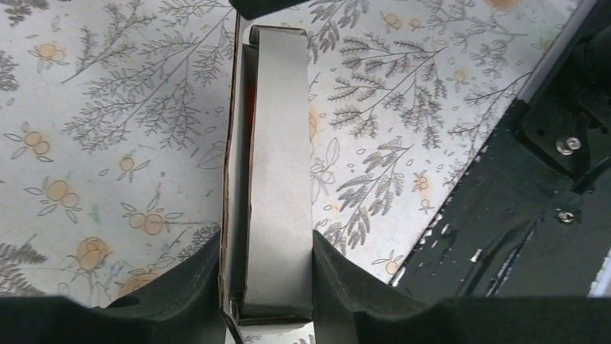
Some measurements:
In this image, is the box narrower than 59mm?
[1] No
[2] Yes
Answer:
[2]
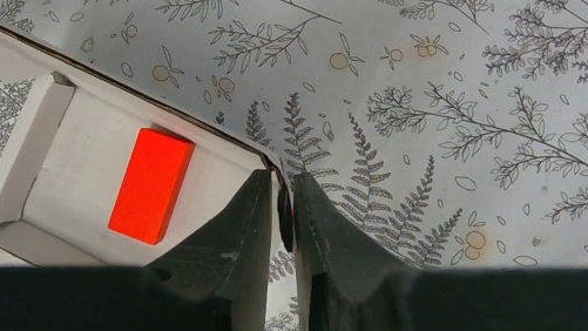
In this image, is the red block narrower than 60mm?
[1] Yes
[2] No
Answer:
[1]
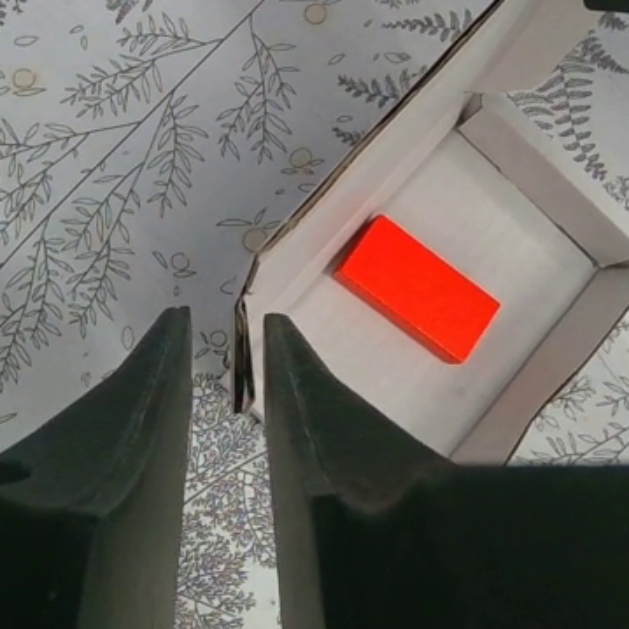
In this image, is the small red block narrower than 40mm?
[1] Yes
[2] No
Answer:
[1]
